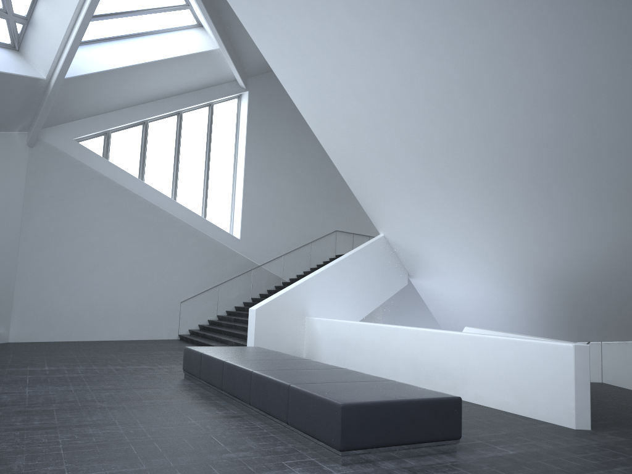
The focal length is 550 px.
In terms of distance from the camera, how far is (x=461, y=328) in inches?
754

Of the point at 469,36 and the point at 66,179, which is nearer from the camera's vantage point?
the point at 469,36

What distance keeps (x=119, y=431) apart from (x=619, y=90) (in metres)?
7.10

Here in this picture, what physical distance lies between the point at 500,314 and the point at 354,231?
10.7 meters

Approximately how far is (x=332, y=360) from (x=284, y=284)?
9323mm

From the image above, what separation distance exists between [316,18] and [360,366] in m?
7.15

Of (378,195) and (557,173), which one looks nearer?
(557,173)

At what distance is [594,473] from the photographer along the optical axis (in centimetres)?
518

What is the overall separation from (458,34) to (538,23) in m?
1.42

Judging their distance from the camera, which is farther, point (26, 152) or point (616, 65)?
point (26, 152)

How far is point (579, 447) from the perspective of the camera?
6179 millimetres

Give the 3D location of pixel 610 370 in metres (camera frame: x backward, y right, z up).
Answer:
(-11.81, 6.36, -2.87)

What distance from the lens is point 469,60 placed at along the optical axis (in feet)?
27.1

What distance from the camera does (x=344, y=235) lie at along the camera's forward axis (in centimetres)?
2478

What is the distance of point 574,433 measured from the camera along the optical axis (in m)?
6.86

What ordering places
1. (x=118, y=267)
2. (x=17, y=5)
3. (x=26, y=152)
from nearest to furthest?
(x=17, y=5)
(x=26, y=152)
(x=118, y=267)

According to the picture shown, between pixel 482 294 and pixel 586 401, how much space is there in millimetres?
8178

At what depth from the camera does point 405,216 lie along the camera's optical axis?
1500 cm

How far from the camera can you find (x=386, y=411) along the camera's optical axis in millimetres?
5337

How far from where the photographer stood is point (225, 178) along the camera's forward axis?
836 inches

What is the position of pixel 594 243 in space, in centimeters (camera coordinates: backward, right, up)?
(-954, 485, -11)

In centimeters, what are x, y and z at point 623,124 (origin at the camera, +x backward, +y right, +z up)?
(-708, 397, 145)

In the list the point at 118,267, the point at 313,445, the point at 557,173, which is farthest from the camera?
the point at 118,267
